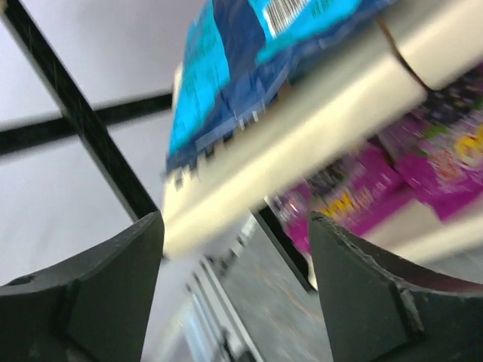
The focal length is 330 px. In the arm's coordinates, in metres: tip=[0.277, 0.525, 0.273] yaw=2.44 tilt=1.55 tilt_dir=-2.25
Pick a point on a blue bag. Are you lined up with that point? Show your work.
Blue bag: at (253, 61)
Where the gripper would land if lowered vertically: (472, 314)
Error right in the image ≈ 0.026 m, ignoring height (the point only appears left of the landing spot because of the viewpoint)
Error up in the image ≈ 0.086 m
Image right, in the arm's axes = (cos(yaw), sin(yaw)) = (cos(2.44), sin(2.44)) = (-0.764, 0.645)
Image up, in the arm's axes = (-sin(yaw), cos(yaw)) = (-0.645, -0.764)
Move = error right × image right + error up × image up = 0.026 × (-0.764, 0.645) + 0.086 × (-0.645, -0.764) = (-0.075, -0.049) m
Target = tip + move = (0.277, 0.525) + (-0.075, -0.049) = (0.202, 0.476) m
Distance to move = √((-0.075)² + (-0.049)²) = 0.090 m
Lined up (within 0.02 m)? 0.090 ≥ 0.02, so no
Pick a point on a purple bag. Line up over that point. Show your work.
Purple bag: at (479, 151)
Where the gripper would land if lowered vertically: (472, 314)
Error right in the image ≈ 0.073 m
Error up in the image ≈ 0.095 m
Image right, in the arm's axes = (cos(yaw), sin(yaw)) = (cos(2.44), sin(2.44)) = (-0.764, 0.645)
Image up, in the arm's axes = (-sin(yaw), cos(yaw)) = (-0.645, -0.764)
Move = error right × image right + error up × image up = 0.073 × (-0.764, 0.645) + 0.095 × (-0.645, -0.764) = (-0.117, -0.025) m
Target = tip + move = (0.277, 0.525) + (-0.117, -0.025) = (0.160, 0.500) m
Distance to move = √((-0.117)² + (-0.025)²) = 0.120 m
Already lined up (within 0.02 m)? 0.120 ≥ 0.02, so no
